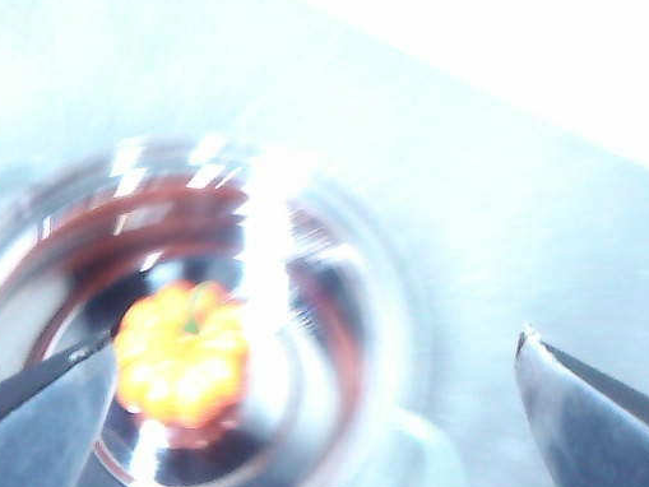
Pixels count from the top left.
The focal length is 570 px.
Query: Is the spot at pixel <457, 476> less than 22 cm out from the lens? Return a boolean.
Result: False
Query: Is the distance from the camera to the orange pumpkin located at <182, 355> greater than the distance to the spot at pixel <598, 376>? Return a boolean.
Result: True
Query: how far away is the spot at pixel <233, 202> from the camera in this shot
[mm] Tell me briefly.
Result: Relative to the camera, the spot at pixel <233, 202> sits at a depth of 337 mm.
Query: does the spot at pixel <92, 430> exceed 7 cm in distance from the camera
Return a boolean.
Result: True
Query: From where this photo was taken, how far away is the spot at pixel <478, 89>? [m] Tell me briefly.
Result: From where the picture was taken, the spot at pixel <478, 89> is about 0.580 m away.
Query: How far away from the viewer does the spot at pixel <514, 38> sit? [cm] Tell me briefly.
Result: The depth of the spot at pixel <514, 38> is 57.7 cm.
